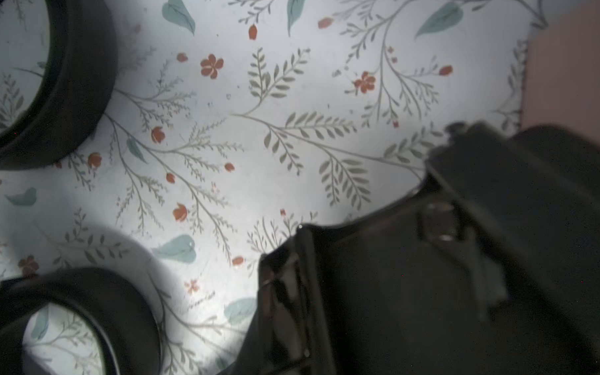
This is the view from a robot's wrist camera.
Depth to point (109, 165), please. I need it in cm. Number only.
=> 15.7
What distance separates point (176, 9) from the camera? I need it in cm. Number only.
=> 15.8
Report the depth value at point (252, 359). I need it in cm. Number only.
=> 6.4
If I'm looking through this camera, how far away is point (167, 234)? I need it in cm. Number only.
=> 15.4
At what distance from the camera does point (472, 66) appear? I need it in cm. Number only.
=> 15.1
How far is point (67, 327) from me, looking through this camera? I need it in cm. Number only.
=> 15.5
